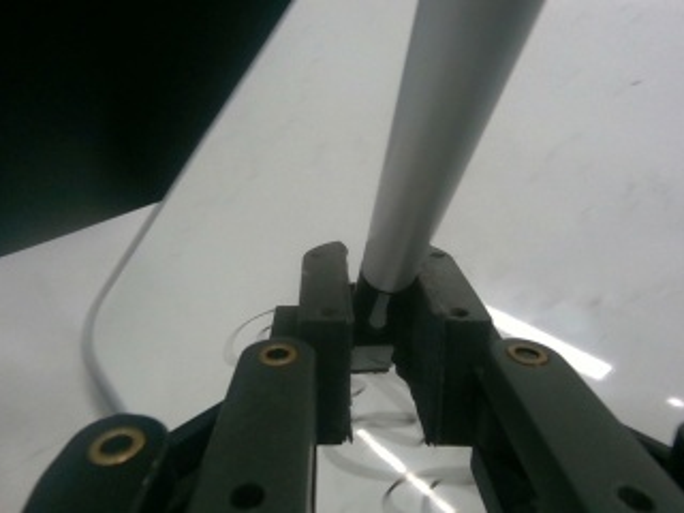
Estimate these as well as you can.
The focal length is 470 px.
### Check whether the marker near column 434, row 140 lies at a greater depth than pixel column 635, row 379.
No

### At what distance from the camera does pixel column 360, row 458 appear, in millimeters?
Approx. 158 mm

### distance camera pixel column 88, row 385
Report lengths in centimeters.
Approx. 28.8 cm

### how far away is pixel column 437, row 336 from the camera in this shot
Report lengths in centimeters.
Approx. 7.9 cm

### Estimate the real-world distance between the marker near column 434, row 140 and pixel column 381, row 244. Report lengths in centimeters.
Approx. 2.6 cm

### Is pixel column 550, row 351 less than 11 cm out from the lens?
Yes

